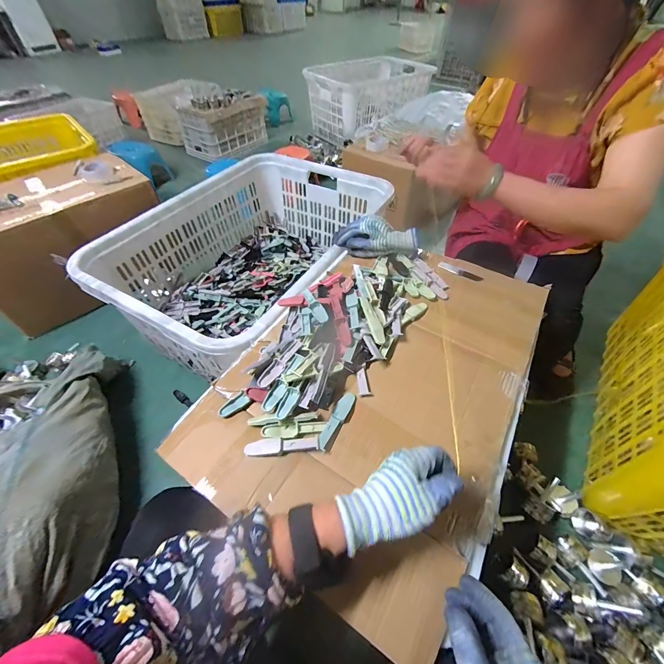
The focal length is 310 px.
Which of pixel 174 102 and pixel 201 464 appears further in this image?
pixel 174 102

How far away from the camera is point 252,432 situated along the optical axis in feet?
1.522

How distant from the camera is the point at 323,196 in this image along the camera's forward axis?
46.82 inches

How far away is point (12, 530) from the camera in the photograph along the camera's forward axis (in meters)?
0.555

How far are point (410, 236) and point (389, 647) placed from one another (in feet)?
2.276

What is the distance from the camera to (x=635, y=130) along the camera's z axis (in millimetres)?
554

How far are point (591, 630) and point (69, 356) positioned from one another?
150.8 centimetres

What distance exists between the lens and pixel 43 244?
1069mm

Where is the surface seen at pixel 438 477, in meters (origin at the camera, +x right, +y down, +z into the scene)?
(0.109, 0.148, 0.315)

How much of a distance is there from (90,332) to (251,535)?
126.0 cm

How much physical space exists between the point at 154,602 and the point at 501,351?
582mm

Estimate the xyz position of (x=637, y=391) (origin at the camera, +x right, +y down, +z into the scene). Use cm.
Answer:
(73.3, 14.3, 74.2)

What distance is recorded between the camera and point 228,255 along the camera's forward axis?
1197mm

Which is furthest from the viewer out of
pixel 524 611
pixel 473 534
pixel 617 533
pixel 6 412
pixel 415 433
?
pixel 6 412

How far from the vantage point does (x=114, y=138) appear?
204.9 centimetres

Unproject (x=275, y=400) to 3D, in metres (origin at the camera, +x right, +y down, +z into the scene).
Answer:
(-0.088, 0.106, 0.481)

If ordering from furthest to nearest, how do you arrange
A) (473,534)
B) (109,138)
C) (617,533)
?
1. (109,138)
2. (617,533)
3. (473,534)

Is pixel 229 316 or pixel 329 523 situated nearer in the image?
pixel 329 523

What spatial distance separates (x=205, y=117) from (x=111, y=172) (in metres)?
1.137

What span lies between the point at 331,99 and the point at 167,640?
258.5 centimetres

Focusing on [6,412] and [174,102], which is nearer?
[6,412]

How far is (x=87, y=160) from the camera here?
3.849ft

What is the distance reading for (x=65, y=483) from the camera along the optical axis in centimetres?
64.1
